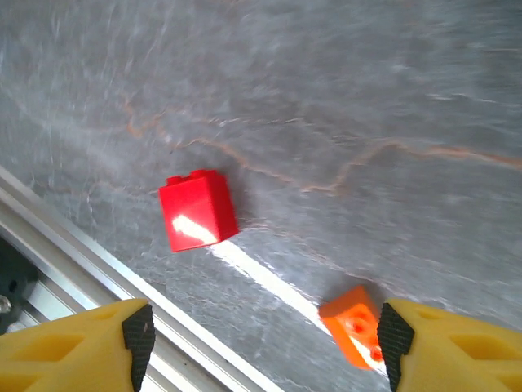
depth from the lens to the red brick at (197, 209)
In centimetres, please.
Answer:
17.7 centimetres
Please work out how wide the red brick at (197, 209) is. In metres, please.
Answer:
0.043 metres
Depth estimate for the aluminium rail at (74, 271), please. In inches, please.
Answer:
9.5 inches
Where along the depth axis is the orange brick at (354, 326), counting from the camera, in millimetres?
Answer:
161 millimetres
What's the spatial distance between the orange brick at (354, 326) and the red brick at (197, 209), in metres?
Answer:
0.103 metres
